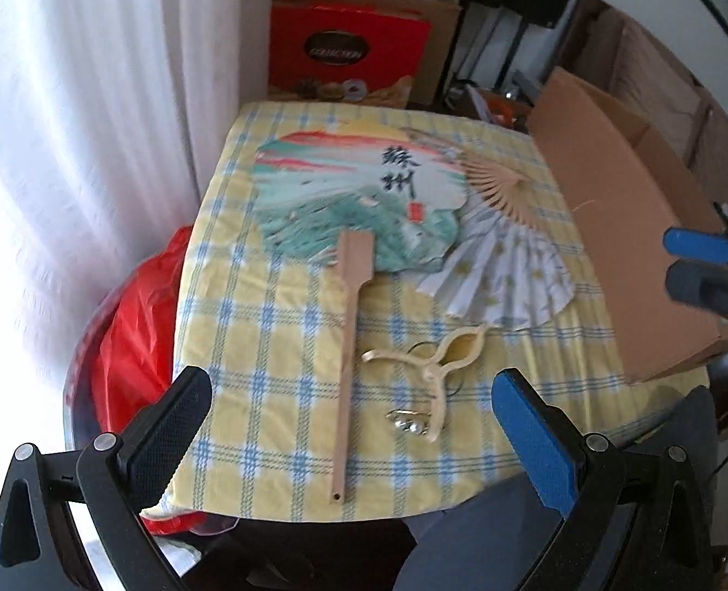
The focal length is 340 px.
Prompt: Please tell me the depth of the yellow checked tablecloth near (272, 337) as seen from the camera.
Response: approximately 214 mm

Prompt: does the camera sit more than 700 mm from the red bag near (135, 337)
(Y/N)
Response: N

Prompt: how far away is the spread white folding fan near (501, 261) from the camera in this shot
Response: approximately 266 mm

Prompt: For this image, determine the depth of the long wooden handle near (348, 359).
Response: approximately 204 mm

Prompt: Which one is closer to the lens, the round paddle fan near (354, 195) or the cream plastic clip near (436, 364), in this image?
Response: the cream plastic clip

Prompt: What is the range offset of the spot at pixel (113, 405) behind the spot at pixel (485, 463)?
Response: approximately 72 mm

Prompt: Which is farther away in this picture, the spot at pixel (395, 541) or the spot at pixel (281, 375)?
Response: the spot at pixel (395, 541)

